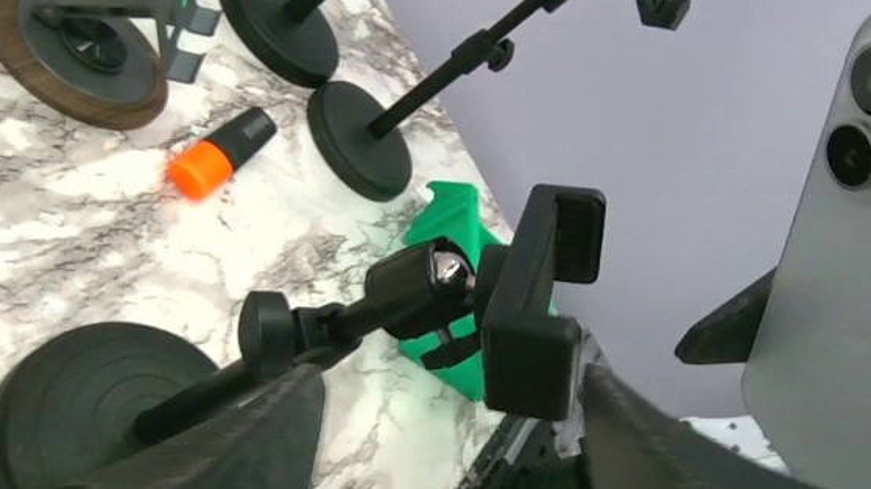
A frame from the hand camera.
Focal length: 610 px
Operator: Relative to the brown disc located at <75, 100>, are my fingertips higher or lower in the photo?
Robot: Lower
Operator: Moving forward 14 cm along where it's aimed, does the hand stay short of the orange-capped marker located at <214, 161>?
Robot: Yes
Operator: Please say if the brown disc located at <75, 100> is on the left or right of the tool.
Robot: Left
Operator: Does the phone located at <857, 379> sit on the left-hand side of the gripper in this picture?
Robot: No
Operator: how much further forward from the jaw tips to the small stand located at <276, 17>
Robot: 0.405 m
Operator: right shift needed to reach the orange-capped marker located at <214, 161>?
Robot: No
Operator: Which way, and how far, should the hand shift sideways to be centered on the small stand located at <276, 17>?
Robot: Left by 0.156 m
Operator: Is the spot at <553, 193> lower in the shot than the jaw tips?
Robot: No
